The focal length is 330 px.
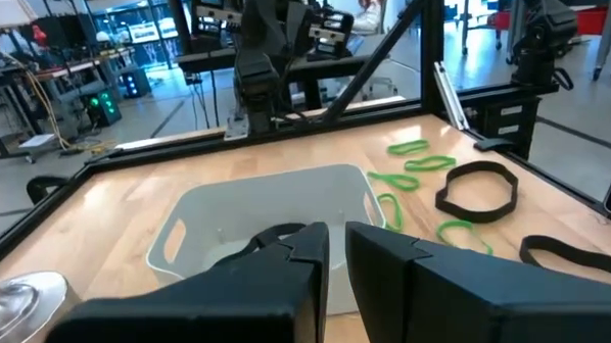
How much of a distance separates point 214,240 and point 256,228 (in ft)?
0.168

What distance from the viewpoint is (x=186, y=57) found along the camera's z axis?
1209 mm

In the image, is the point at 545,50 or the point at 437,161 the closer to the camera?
the point at 437,161

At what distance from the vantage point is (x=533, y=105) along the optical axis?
2.353 ft

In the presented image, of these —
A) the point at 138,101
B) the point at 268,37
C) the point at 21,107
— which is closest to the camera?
the point at 268,37

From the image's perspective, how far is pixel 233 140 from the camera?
26.79 inches

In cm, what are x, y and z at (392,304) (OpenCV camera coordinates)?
(1.9, 3.0, 7.3)

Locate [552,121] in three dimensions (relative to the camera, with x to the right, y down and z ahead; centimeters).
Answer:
(196.4, -39.4, 263.2)

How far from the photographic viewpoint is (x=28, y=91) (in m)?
3.621

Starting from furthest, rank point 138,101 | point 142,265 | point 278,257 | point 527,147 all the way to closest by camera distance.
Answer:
point 138,101
point 527,147
point 142,265
point 278,257

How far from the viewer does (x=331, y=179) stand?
370mm

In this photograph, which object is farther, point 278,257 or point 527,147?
point 527,147

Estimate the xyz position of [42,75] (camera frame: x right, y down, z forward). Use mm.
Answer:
(-2828, -1037, 3499)

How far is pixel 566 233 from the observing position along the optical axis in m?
0.336

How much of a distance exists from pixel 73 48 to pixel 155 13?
104.7 cm

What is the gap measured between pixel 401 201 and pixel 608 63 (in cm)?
451.5

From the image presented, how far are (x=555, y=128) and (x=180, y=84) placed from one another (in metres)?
4.182

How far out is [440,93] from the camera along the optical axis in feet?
2.169

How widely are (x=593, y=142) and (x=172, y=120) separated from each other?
143.34 inches

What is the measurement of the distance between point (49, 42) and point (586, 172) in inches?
201.09

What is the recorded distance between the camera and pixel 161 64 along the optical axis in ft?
14.271

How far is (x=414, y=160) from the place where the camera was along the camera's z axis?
1.707ft
